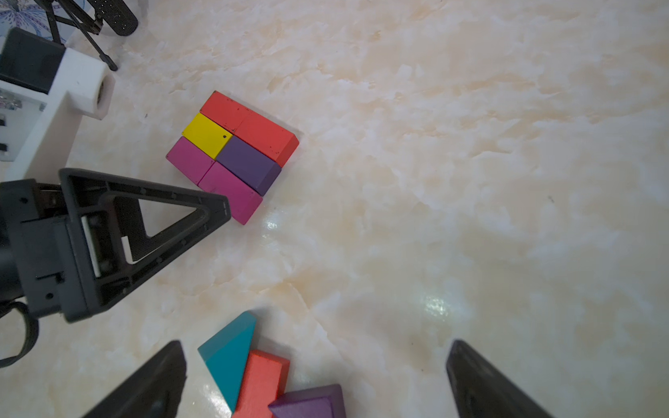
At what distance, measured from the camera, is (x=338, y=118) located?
0.256m

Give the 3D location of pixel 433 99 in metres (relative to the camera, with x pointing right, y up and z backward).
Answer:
(0.085, 0.089, -0.240)

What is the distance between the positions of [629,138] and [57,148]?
364 millimetres

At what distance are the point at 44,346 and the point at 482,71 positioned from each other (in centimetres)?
47.6

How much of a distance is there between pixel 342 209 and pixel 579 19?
244 mm

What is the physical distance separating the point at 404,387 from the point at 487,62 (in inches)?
9.80

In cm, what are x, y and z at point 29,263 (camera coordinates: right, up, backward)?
(-14.1, -2.4, -11.4)

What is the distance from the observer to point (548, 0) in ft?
0.814

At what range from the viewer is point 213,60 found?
327 mm

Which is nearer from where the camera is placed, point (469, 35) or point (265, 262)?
point (265, 262)

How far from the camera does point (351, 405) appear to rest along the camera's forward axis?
0.587 ft

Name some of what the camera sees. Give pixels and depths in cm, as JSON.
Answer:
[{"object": "white bracket", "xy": [64, 100], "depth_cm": 14.2}]

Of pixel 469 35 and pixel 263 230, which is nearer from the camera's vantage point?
pixel 263 230

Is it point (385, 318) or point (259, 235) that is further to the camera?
point (259, 235)

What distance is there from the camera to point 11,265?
0.401 ft

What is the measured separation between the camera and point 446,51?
0.254 m

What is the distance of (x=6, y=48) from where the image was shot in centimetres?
13.1

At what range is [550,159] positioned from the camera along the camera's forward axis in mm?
204
